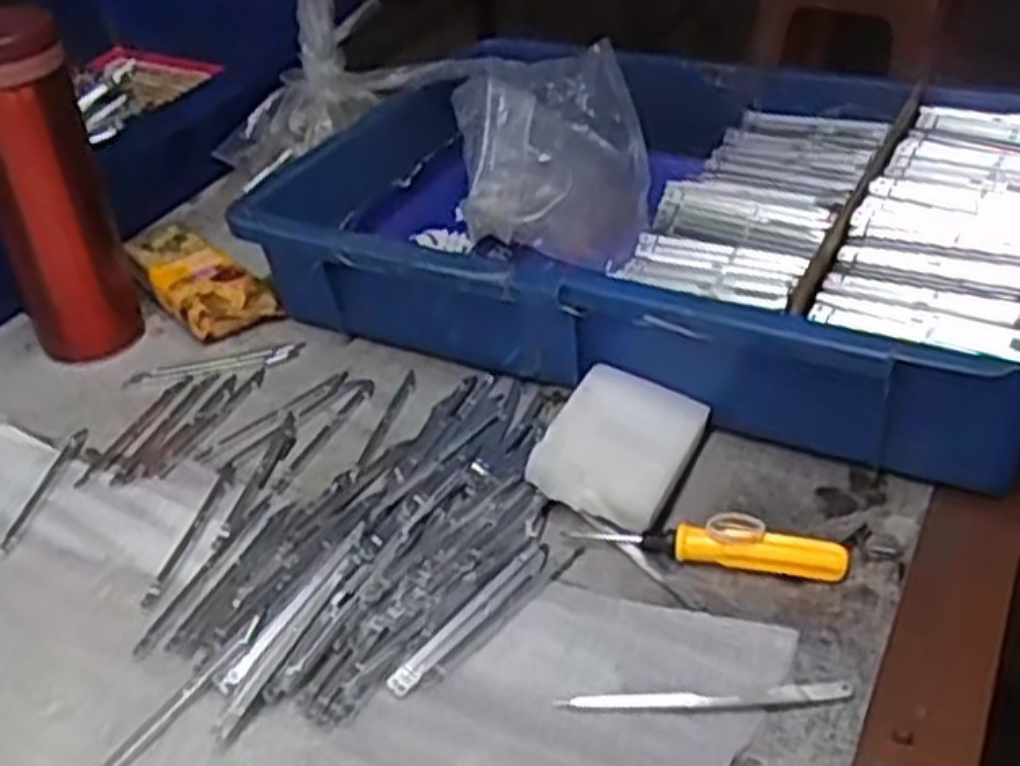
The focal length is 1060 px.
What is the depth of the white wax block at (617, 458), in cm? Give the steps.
Edges: (648, 380), (584, 513)
True size across the line of sight ≈ 6.8 cm
Size in pixels = √((648 − 584)² + (513 − 380)²) = 148 px
Distance from the camera = focal length × true size / size in pixels = 1060 × 6.8 / 148 = 48.7 cm
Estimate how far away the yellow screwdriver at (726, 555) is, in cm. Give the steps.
Edges: (570, 532), (848, 572)
True size across the line of sight ≈ 12.0 cm
Size in pixels = √((848 − 570)² + (572 − 532)²) = 281 px
Distance from the camera = focal length × true size / size in pixels = 1060 × 12.0 / 281 = 45.3 cm
